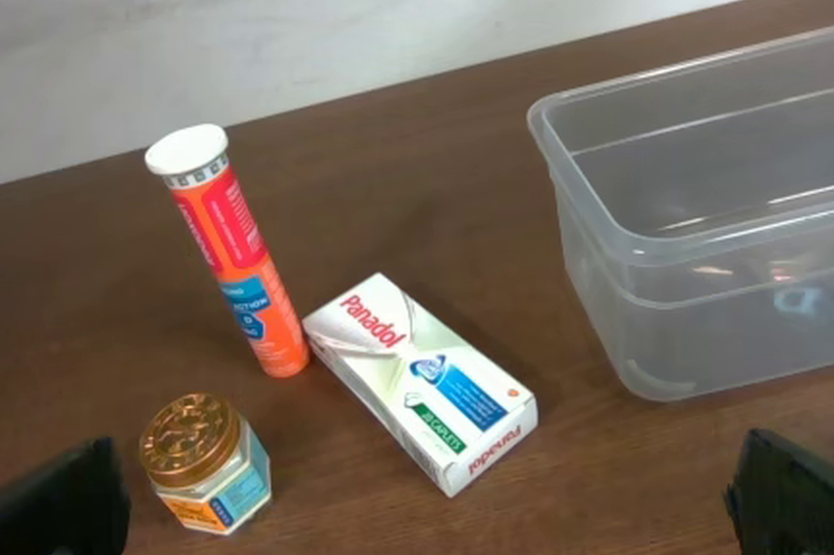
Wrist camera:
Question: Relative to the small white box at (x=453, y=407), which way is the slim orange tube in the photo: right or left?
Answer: left

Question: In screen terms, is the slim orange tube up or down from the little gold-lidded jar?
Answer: up

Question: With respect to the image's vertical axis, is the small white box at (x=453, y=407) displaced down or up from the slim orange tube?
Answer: down

